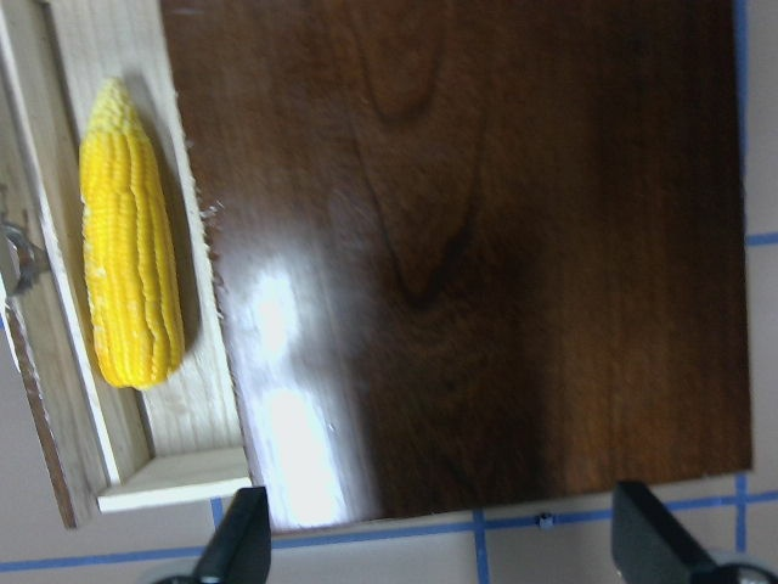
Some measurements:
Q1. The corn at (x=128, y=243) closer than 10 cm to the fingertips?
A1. no

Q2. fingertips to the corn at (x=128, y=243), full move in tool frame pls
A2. left 16.3 cm / up 6.7 cm / forward 16.5 cm

